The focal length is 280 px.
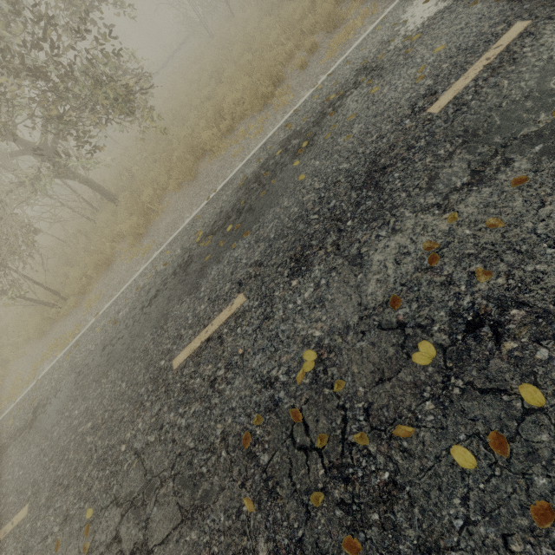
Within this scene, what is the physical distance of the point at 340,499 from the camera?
2.20m

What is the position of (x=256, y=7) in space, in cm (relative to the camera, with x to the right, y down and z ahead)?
(-116, -1469, 1509)

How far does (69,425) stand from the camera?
5016mm

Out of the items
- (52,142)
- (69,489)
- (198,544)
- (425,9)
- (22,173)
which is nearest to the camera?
(198,544)

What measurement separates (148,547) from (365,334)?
10.5ft

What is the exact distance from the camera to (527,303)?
2119 mm

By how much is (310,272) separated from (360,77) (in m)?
4.21

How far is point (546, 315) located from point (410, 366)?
3.34ft

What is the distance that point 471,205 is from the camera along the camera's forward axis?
8.89 feet

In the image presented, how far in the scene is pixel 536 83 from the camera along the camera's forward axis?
2.95m

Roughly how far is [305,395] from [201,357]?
1.74 meters

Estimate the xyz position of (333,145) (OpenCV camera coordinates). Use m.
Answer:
(0.92, -2.17, 4.55)

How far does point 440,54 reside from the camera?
4.09 metres

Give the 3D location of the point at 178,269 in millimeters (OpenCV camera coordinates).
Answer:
(-2013, -167, 5625)

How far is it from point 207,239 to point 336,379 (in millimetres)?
3870

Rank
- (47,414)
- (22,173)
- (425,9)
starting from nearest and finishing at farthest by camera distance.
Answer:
1. (425,9)
2. (47,414)
3. (22,173)

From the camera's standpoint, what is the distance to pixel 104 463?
3953mm

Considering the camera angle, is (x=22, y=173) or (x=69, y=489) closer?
(x=69, y=489)

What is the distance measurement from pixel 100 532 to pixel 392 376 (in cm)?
401

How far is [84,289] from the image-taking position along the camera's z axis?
902 cm

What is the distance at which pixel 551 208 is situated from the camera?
2.32 metres

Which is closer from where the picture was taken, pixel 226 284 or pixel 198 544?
pixel 198 544
